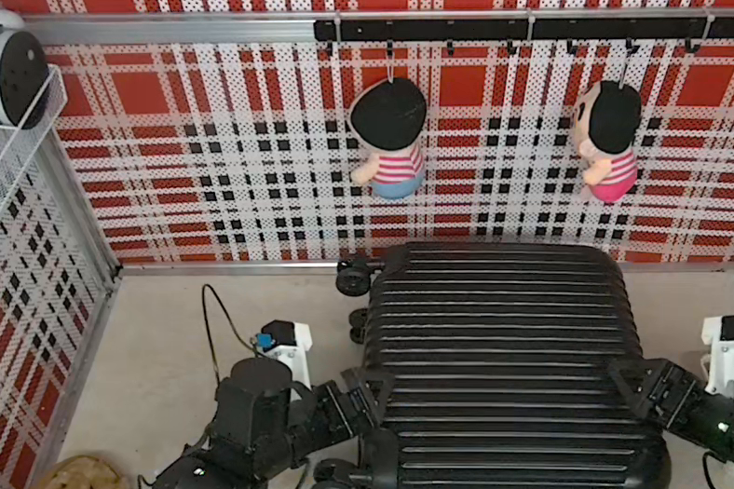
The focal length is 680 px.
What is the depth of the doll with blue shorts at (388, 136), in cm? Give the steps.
Endpoints: (353, 136), (422, 136)
True span ≈ 9.8 cm
Apparent span = 422 - 353 = 69 px
Distance from the camera = focal length · true span / apparent span = 680 · 9.8 / 69 = 96.6 cm
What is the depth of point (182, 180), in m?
1.140
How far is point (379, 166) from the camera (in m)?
0.997
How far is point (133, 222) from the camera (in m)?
1.208
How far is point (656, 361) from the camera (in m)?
0.731
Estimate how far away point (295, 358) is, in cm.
74.0
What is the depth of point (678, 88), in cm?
101.9
